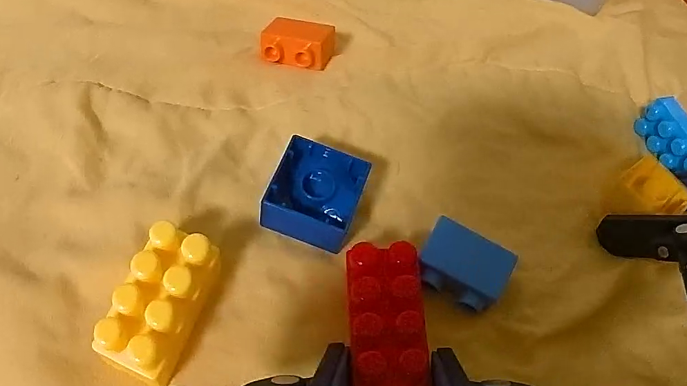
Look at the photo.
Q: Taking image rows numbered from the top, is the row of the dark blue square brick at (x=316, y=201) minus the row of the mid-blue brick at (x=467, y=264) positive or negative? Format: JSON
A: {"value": "negative"}
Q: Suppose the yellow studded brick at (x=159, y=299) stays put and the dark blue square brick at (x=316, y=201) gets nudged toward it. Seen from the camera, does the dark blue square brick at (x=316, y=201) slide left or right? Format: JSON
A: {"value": "left"}
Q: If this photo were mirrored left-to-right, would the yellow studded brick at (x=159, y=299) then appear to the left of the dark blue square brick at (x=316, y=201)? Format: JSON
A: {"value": "no"}
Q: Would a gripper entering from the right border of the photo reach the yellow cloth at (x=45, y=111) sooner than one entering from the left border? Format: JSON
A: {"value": "no"}
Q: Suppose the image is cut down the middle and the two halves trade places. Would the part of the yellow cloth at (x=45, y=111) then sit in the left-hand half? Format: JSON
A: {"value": "no"}
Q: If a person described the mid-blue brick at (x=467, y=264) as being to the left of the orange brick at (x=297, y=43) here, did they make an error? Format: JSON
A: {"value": "yes"}
